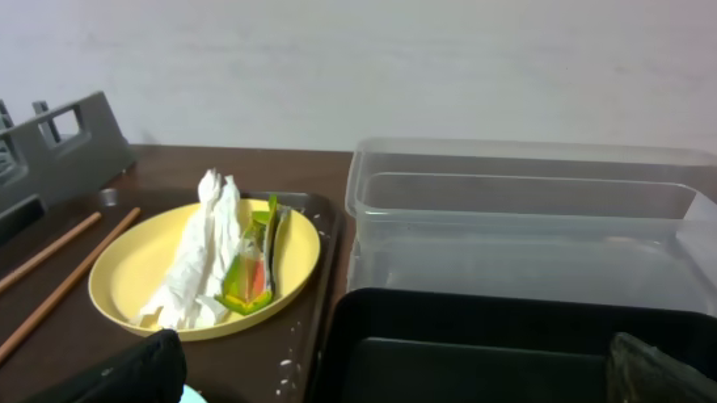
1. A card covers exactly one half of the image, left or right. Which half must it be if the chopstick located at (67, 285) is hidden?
left
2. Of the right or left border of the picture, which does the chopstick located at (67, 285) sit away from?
right
